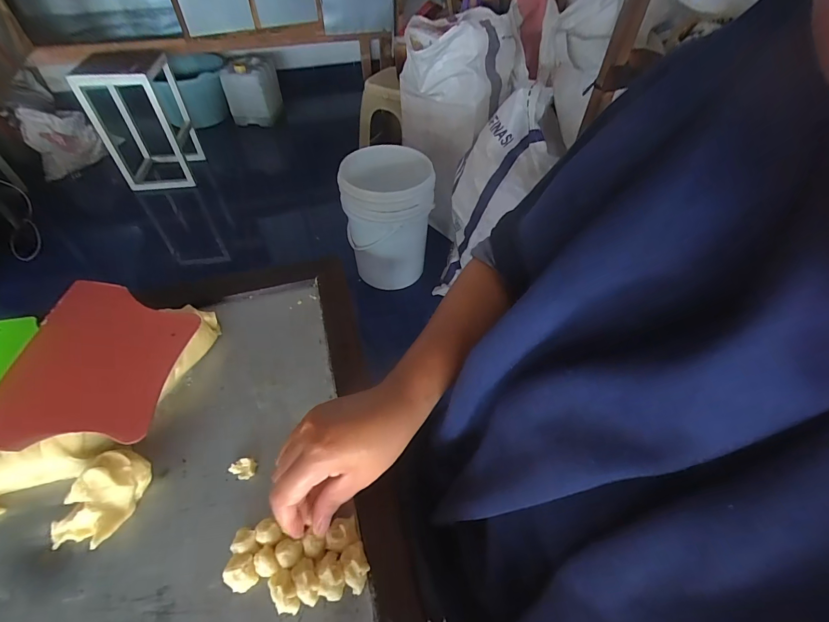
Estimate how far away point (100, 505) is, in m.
0.314
